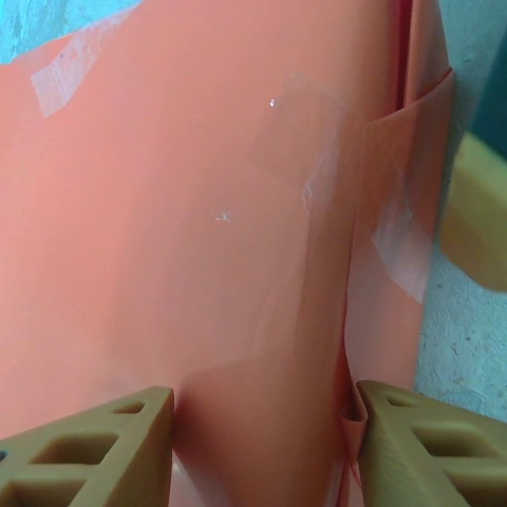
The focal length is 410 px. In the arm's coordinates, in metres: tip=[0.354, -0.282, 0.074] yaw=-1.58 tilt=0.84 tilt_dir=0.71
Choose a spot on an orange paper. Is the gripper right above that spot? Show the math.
Orange paper: pixel (183, 200)
Spot straight below the gripper: (263, 401)
Offset right in the picture ~ -0.013 m
Offset up in the picture ~ 0.046 m
Picture right, in the arm's axes = (cos(yaw), sin(yaw)) = (cos(-1.58), sin(-1.58)) = (-0.009, -1.000)
Picture up, in the arm's axes = (-sin(yaw), cos(yaw)) = (1.000, -0.009)
Move = offset right * picture right + offset up * picture up = -0.013 * (-0.009, -1.000) + 0.046 * (1.000, -0.009) = (0.046, 0.013) m
New position = tip + move = (0.354, -0.282) + (0.046, 0.013) = (0.400, -0.269) m
Distance to move = sqrt(0.046**2 + 0.013**2) = 0.048 m
Lined up (within 0.02 m)? 0.048 >= 0.02, so no
